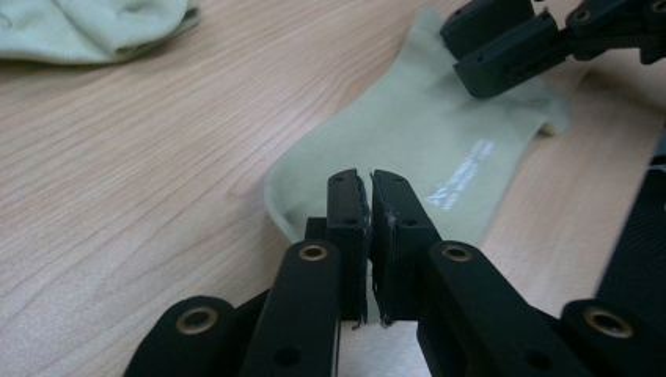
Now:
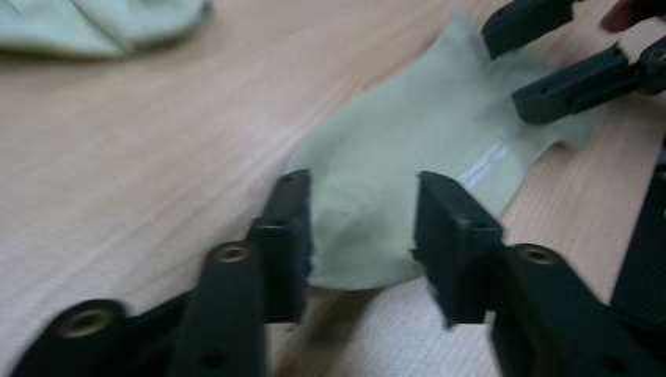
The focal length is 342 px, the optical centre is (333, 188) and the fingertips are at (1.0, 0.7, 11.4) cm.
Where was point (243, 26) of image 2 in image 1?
[229, 30]
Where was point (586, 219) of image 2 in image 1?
[573, 216]
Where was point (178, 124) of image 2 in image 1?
[163, 130]
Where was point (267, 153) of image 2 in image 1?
[250, 156]
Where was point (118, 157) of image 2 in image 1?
[105, 163]
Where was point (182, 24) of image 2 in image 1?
[166, 30]
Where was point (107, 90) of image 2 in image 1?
[95, 96]
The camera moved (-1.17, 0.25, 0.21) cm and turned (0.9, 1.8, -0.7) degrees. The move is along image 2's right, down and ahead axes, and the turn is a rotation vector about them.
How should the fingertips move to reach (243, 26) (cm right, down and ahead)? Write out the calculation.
Match in image 1: (229, 30)
Lens distortion: small
With the camera's turn undone = (229, 30) rotated by (-0.9, -1.8, 0.7) degrees = (220, 34)
Disparity in x = 220 - 243 = -23 px
Pixels from centre = 220 - 333 = -113 px
Depth = (focal length * move right - pixels from centre * move ahead) / disparity = (342 * (-1.17) - (-113) * 0.21) / (-23) = (-400.14 - (-23.73)) / (-23) = -376.41 / (-23) = 16.4 cm
Right of the camera = (x - centre x) * depth / focal length = (243 - 333) * 16.4 / 342 = -4.3 cm
Down from the camera = (y - centre y) * depth / focal length = (26 - 188) * 16.4 / 342 = -7.8 cm
From the fingertips = (right, down, depth) - fingertips = (-4.3, -7.8, 16.4) - (1.0, 0.7, 11.4) = (-5.3, -8.5, 5.0) cm
Would closing now pinch that exact spot? no
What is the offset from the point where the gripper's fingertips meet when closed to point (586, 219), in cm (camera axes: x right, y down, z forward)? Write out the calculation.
Match in image 1: (573, 216)
Lens distortion: small
With the camera's turn undone = (573, 216) rotated by (-0.9, -1.8, 0.7) degrees = (557, 224)
Disparity in x = 557 - 586 = -29 px
Pixels from centre = 557 - 333 = 224 px
Depth = (focal length * move right - pixels from centre * move ahead) / disparity = (342 * (-1.17) - 224 * 0.21) / (-29) = (-400.14 - 47.04) / (-29) = -447.18 / (-29) = 15.4 cm
Right of the camera = (x - centre x) * depth / focal length = (586 - 333) * 15.4 / 342 = 11.4 cm
Down from the camera = (y - centre y) * depth / focal length = (219 - 188) * 15.4 / 342 = 1.4 cm
From the fingertips = (right, down, depth) - fingertips = (11.4, 1.4, 15.4) - (1.0, 0.7, 11.4) = (10.4, 0.7, 4.0) cm
Would closing now pinch that exact spot? no
